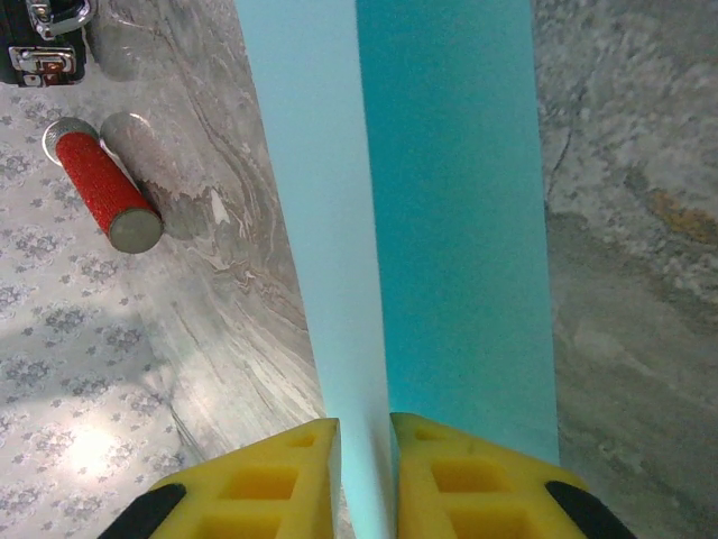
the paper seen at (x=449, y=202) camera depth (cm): 9.3
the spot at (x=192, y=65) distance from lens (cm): 18.7
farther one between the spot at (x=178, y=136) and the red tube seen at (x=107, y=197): red tube seen at (x=107, y=197)
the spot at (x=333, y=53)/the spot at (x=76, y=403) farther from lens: spot at (x=76, y=403)
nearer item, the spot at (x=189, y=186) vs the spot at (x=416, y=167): spot at (x=416, y=167)
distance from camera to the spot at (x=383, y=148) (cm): 10.3
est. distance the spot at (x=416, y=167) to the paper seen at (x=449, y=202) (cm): 1.1
